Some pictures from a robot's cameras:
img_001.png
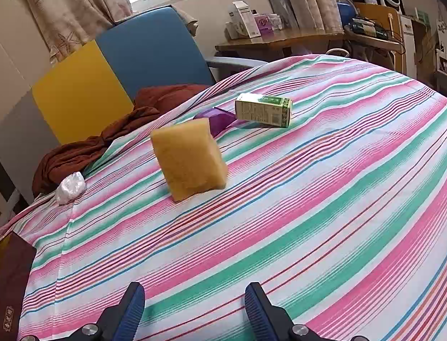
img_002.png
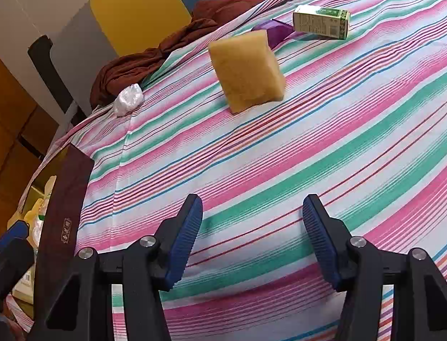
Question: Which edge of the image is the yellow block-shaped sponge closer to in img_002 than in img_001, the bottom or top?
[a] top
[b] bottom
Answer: a

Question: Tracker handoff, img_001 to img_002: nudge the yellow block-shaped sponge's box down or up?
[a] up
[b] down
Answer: a

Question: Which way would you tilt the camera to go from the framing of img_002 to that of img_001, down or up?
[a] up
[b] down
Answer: a

